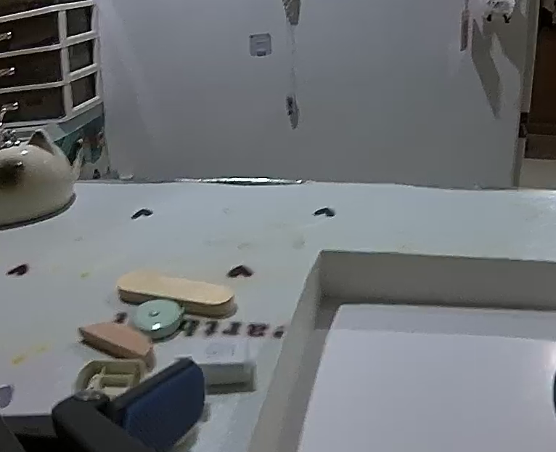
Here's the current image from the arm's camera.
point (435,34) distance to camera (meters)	1.21
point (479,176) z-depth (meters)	1.34
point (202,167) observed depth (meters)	1.49
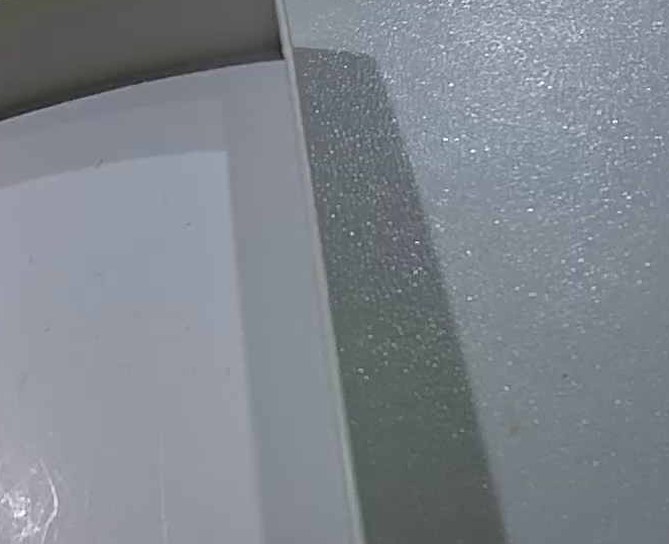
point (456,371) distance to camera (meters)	0.19
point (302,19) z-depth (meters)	0.31
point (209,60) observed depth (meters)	0.29
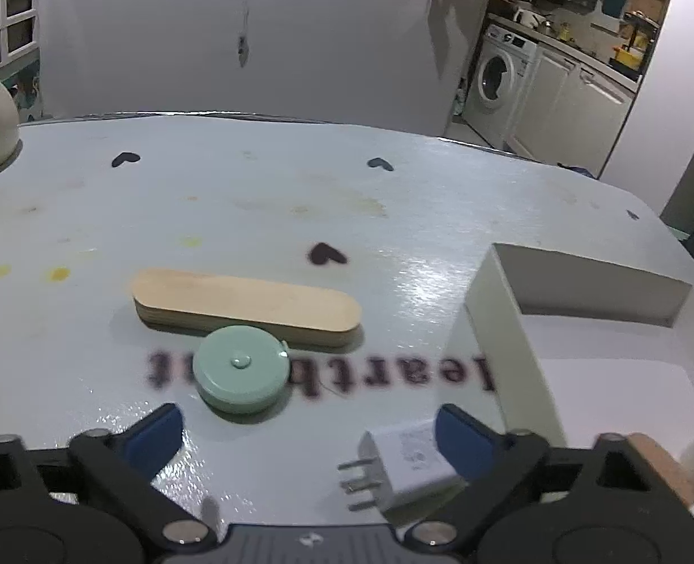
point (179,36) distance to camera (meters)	0.85
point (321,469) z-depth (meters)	0.19
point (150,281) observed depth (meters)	0.23
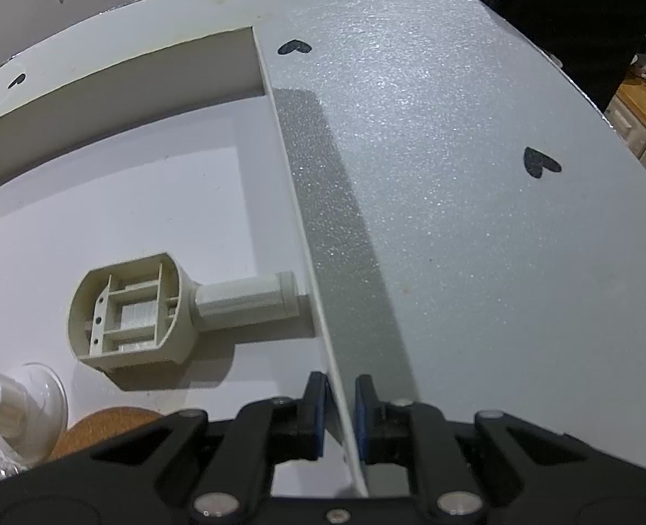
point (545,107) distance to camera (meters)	0.25
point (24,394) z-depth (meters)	0.15
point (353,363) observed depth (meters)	0.17
